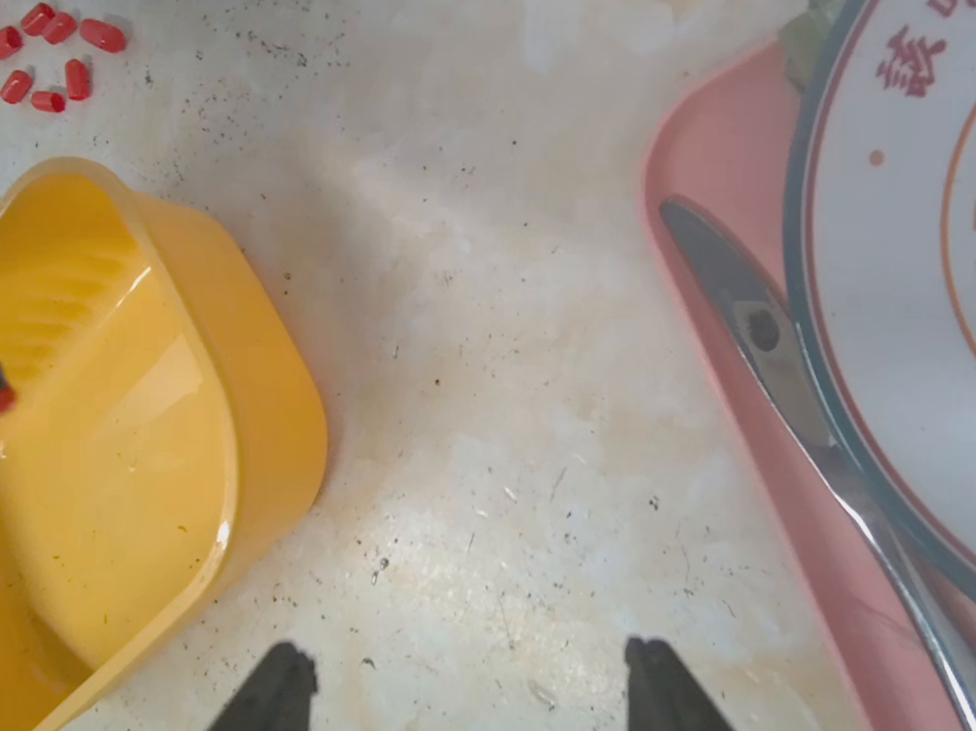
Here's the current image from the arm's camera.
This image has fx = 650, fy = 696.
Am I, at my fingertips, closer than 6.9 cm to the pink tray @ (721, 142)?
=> no
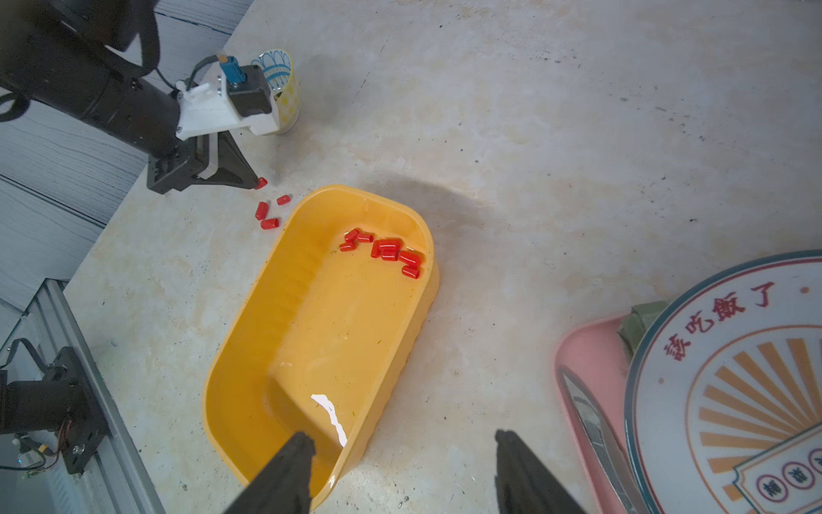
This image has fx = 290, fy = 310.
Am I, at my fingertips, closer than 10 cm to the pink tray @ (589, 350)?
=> no
